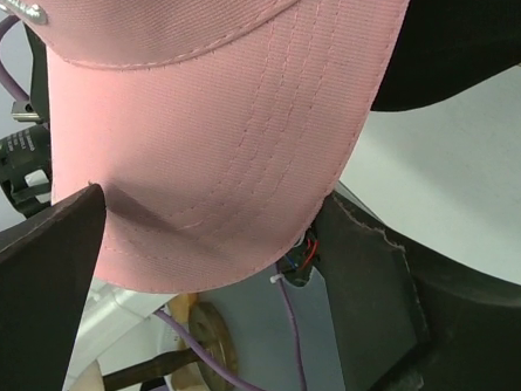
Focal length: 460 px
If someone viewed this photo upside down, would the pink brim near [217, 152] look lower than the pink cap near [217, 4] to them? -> no
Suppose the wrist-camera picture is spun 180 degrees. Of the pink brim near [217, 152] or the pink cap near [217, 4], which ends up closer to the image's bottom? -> the pink cap
